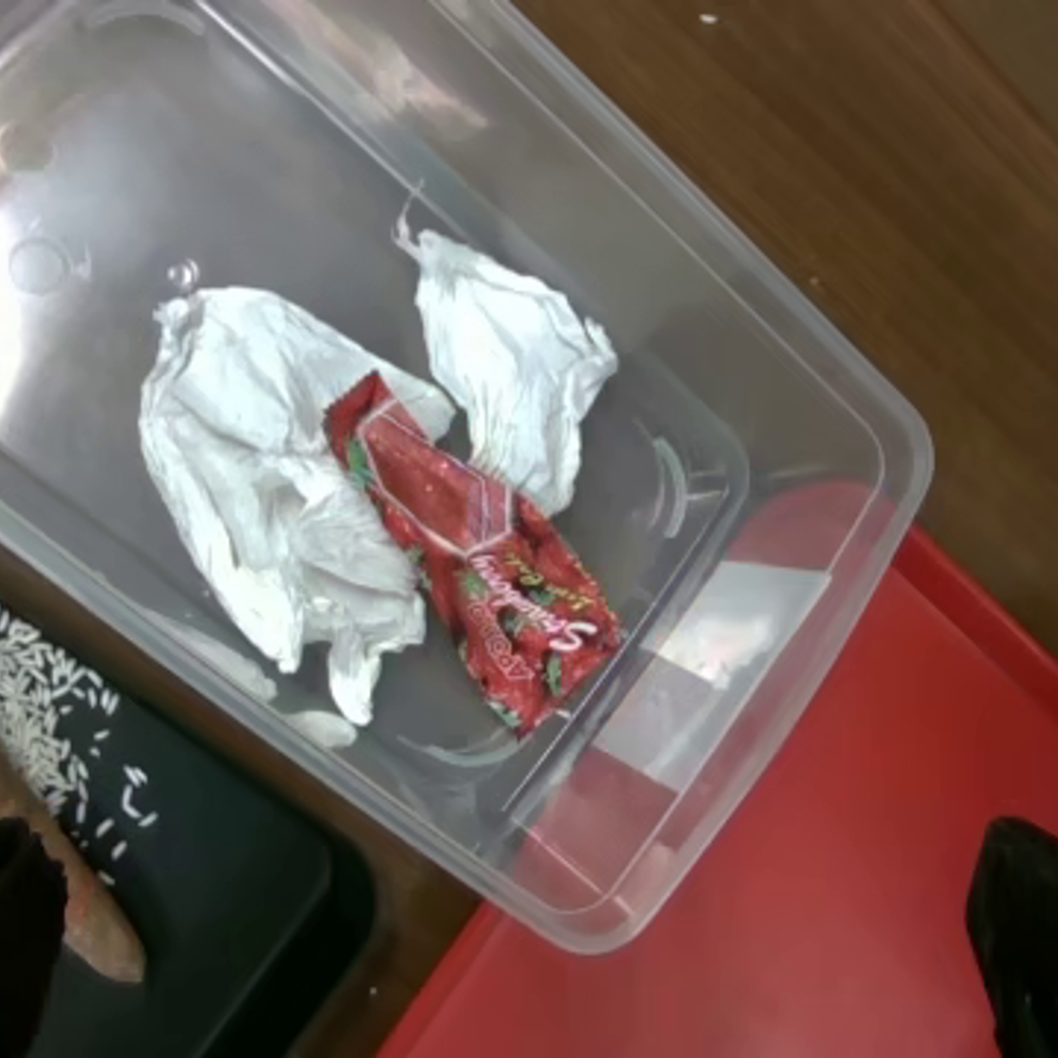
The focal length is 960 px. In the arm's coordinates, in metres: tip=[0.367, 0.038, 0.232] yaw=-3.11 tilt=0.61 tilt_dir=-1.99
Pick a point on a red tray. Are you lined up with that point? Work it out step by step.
Red tray: at (797, 956)
Going straight down, the gripper lands at: (302, 687)
Error right in the picture ≈ 0.196 m
Error up in the picture ≈ -0.109 m
Picture right, in the arm's axes = (cos(yaw), sin(yaw)) = (cos(-3.11), sin(-3.11)) = (-1.000, -0.032)
Picture up, in the arm's axes = (-sin(yaw), cos(yaw)) = (0.032, -1.000)
Move = error right × picture right + error up × picture up = 0.196 × (-1.000, -0.032) + (-0.109) × (0.032, -1.000) = (-0.199, 0.103) m
New position = tip + move = (0.367, 0.038) + (-0.199, 0.103) = (0.168, 0.141) m
Distance to move = √((-0.199)² + 0.103²) = 0.224 m
Lined up (within 0.02 m)? 0.224 ≥ 0.02, so no
